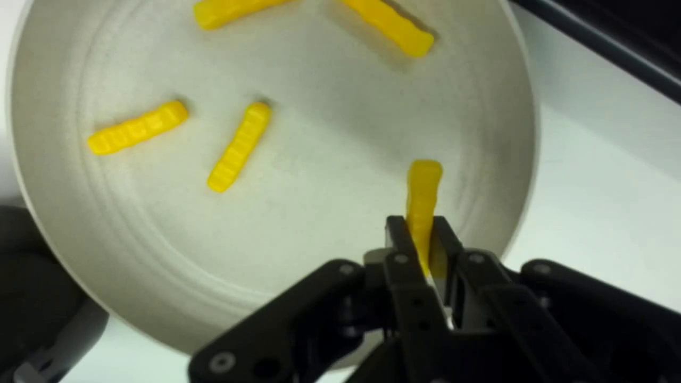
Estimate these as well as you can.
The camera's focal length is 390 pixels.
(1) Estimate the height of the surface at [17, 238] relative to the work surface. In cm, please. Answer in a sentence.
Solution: Its height is 3.2 cm.
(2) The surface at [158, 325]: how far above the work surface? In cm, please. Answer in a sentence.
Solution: It's 3.0 cm up.
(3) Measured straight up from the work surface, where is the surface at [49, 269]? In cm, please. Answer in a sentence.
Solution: It's 3.7 cm up.
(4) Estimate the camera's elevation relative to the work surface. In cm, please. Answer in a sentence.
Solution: The camera is at 21.1 cm.
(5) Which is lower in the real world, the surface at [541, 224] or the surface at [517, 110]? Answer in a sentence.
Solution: It's the surface at [541, 224].
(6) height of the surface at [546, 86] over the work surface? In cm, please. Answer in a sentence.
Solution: It's 0.0 cm up.
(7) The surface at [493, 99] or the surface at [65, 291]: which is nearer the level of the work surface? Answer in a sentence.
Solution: It's the surface at [493, 99].
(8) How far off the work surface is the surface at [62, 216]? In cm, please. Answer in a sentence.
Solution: It's 2.8 cm up.
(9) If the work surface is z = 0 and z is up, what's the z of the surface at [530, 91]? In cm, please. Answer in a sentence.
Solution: Its height is 3.5 cm.
